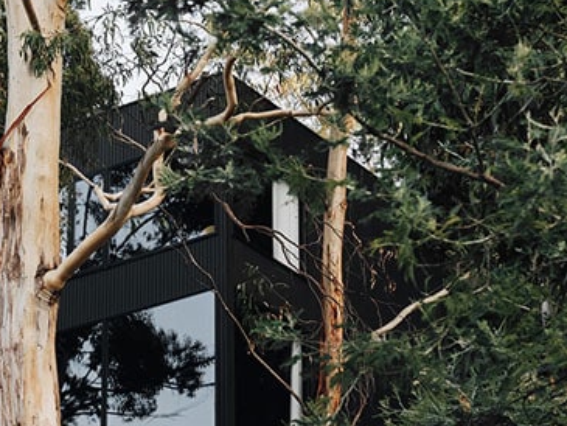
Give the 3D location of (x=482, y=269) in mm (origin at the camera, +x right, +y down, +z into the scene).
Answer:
(879, 251, 7740)

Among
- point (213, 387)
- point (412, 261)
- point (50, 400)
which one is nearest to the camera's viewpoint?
point (412, 261)

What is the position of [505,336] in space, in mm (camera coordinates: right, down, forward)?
(984, 547, 7742)

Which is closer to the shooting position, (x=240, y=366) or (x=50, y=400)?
(x=50, y=400)

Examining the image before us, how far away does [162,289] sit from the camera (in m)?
17.5

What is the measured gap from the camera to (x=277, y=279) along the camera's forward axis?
59.0ft

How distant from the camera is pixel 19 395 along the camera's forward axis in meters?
12.5

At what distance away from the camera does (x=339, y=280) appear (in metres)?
16.6

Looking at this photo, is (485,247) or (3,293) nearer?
(485,247)

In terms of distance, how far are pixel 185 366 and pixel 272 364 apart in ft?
2.92

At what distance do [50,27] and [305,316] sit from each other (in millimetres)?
5285

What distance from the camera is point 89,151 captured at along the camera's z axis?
17.8 meters

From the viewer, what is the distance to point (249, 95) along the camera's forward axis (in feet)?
57.5

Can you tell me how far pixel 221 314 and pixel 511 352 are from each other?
9.38 meters

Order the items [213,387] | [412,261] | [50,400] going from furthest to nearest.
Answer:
[213,387] > [50,400] > [412,261]

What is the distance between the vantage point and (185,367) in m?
17.1

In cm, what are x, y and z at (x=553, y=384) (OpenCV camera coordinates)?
(125, 80, 810)

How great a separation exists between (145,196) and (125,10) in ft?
33.6

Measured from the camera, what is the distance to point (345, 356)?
7.94 m

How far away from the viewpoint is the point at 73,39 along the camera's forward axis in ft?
46.0

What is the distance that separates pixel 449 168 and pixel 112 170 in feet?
38.0

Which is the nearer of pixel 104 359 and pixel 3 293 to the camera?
pixel 3 293

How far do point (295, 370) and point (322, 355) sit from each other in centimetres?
835
